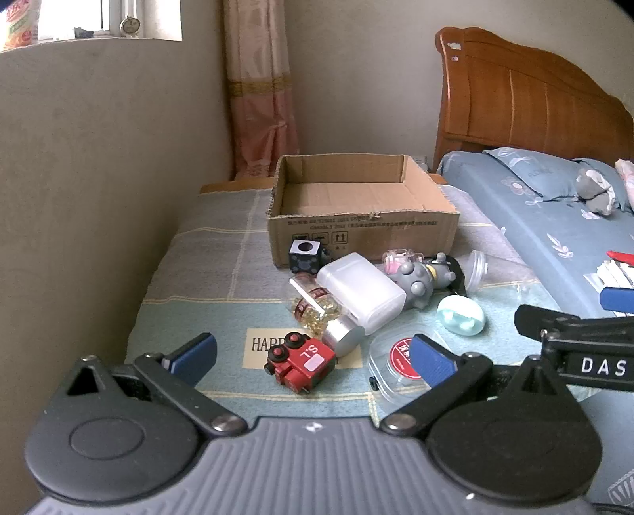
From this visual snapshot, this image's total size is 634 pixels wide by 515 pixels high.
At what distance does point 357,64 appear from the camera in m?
1.09

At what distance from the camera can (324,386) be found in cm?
25.9

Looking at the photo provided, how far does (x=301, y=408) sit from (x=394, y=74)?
138.6cm

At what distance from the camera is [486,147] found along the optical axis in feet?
3.70

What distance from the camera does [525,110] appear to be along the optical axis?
1.01 m

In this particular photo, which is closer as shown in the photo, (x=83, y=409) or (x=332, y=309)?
(x=83, y=409)

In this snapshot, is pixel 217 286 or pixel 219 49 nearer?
pixel 217 286

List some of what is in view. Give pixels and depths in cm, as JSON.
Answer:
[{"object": "blanket-covered desk", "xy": [222, 254], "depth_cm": 41.6}, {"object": "red toy train", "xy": [302, 363], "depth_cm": 25.1}, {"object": "cardboard box", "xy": [363, 238], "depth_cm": 36.7}, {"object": "red label", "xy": [396, 361], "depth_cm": 23.4}]

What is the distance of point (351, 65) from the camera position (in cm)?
109.5

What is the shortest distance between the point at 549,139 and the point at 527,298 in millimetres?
1372

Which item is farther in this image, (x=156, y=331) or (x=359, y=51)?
(x=359, y=51)

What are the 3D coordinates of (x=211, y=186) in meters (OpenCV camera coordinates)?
(-0.225, -0.174, 0.608)

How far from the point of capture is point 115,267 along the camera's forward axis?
0.37 m

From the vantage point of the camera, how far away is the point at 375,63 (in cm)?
108.5

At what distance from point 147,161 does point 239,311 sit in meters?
0.35

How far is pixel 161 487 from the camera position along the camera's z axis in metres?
0.04

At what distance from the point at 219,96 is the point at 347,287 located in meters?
0.89

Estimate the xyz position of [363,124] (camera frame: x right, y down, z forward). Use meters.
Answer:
(0.235, -0.669, 1.280)
